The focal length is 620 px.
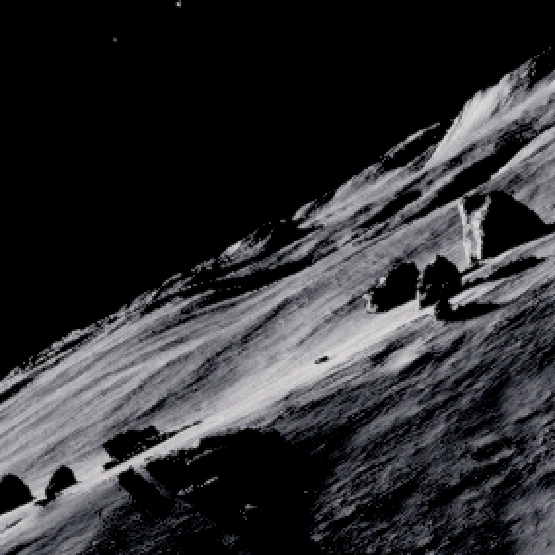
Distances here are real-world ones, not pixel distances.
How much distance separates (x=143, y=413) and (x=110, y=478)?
1885 inches

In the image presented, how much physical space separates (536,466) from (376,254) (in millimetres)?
68142

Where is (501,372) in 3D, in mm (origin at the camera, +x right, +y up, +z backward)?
(5326, -2256, -14068)

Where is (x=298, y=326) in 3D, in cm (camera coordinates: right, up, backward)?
(244, -531, -6500)

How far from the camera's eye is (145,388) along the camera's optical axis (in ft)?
258

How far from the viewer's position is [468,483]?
10.4 meters

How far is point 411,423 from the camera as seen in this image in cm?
1384

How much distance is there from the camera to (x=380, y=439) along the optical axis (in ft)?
45.5

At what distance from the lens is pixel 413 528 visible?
9.90m

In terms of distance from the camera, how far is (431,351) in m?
18.0

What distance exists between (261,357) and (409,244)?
2283 cm

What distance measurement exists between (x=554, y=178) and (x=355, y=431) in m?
56.0

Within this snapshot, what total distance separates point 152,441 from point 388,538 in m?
21.7

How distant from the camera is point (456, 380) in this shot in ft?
49.1

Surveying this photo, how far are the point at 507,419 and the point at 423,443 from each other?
182 centimetres

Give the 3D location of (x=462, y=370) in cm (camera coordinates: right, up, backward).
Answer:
(476, -240, -1535)

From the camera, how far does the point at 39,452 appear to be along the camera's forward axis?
245 ft

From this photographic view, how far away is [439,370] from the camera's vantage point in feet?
52.9
